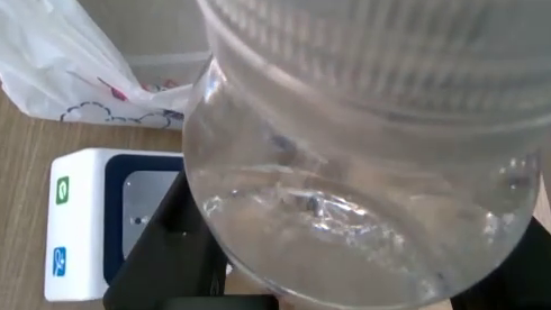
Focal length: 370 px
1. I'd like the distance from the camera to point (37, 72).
262 mm
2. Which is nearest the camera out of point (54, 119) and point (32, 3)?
point (32, 3)
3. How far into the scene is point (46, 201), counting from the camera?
276 mm
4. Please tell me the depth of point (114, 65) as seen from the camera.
257 mm
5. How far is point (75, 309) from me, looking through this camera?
271 mm
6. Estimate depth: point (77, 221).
250 mm
